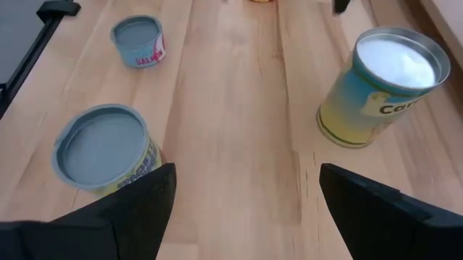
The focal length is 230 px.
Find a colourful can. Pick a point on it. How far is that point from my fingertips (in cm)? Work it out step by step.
Where the fingertips would meet: pixel (253, 171), depth ~ 10.9 cm
Colourful can: pixel (137, 37), depth ~ 29.7 cm
Forward = object depth - fingertip depth = 29.7 - 10.9 = 18.8 cm
Right of the fingertips ~ -12.9 cm
Down from the fingertips ~ -14.0 cm
Straight-line distance = sqrt(forward**2 + right**2 + down**2) = sqrt(18.8**2 + (-12.9)**2 + (-14.0)**2) = 26.8 cm
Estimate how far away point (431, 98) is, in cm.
28.0
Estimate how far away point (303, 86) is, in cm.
29.0
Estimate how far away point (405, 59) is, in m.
0.18
